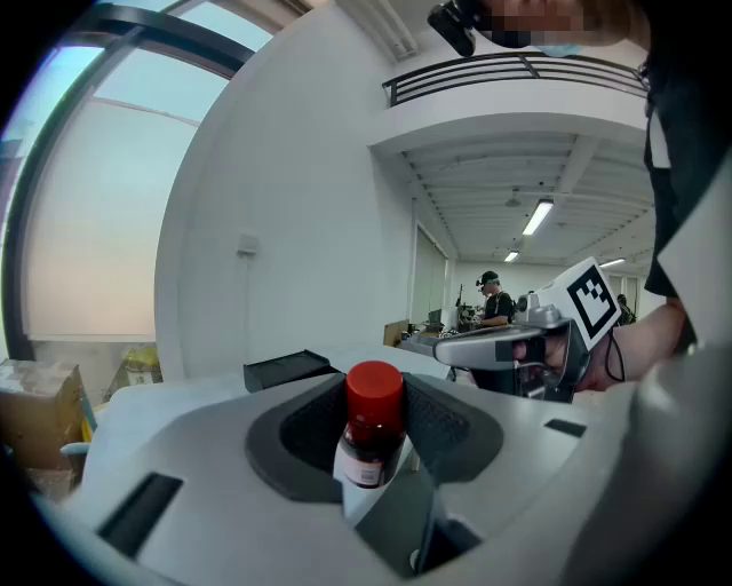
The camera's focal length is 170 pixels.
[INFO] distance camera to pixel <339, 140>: 1.05 metres
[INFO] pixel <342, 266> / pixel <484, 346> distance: 1.14 metres
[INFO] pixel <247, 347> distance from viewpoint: 0.69 metres
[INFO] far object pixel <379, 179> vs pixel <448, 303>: pixel <448, 303>
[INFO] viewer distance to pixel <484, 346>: 0.14 metres
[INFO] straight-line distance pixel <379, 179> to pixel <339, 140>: 0.60 metres
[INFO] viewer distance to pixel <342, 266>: 1.22 metres
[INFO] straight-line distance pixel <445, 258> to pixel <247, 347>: 5.26 metres
